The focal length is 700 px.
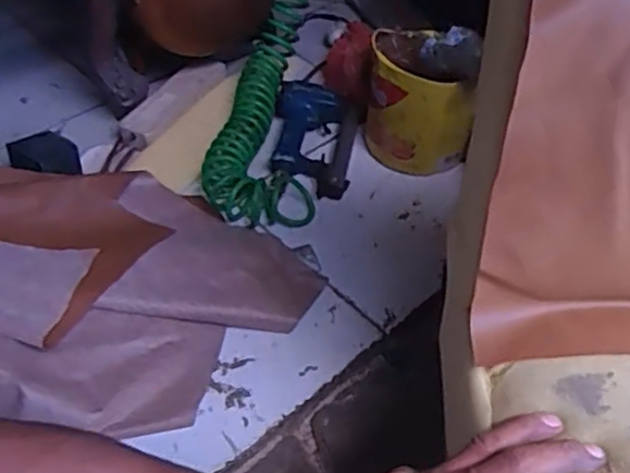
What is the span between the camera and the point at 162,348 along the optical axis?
764 millimetres

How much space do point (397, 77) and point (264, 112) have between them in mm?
209

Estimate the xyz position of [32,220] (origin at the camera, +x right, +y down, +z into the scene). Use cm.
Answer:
(-33.5, -2.1, 85.4)

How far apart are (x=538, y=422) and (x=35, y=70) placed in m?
0.984

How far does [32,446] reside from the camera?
1.072 feet

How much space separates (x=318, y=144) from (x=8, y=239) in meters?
0.423

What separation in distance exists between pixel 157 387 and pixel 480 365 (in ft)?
1.237

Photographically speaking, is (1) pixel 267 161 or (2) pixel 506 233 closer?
(2) pixel 506 233

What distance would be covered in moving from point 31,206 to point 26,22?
43.6 cm

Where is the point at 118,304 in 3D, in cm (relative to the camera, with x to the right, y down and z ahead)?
(-21.1, 7.1, 77.7)

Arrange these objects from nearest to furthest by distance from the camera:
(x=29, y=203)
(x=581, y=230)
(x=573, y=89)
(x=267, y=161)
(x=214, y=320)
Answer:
(x=573, y=89), (x=581, y=230), (x=214, y=320), (x=29, y=203), (x=267, y=161)

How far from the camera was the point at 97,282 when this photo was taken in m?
0.787

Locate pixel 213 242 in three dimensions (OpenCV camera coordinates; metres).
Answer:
(-0.119, 0.005, 0.840)

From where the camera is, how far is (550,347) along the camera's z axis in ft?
1.572

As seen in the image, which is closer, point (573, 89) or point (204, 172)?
point (573, 89)

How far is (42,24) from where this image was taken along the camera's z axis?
3.778 feet

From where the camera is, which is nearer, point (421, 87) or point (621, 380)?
point (621, 380)

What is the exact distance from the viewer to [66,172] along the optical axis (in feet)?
2.934

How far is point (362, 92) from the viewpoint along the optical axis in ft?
3.357

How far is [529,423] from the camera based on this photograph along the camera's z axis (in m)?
0.436

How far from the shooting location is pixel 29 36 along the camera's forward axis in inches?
45.60

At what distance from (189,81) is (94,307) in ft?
1.344

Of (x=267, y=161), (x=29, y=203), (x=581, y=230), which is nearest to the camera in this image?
(x=581, y=230)
